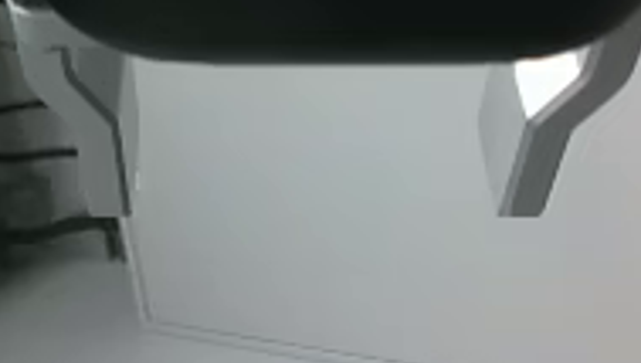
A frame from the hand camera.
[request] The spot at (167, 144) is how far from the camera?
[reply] 1.66m
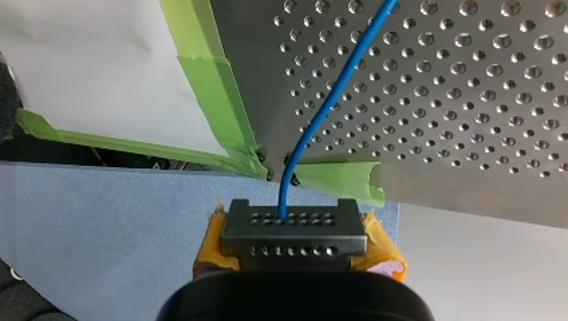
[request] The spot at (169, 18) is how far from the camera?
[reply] 0.29m
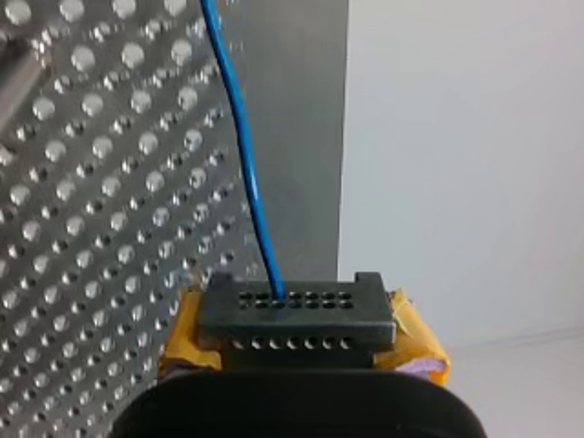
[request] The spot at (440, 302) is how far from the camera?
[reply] 1.27m
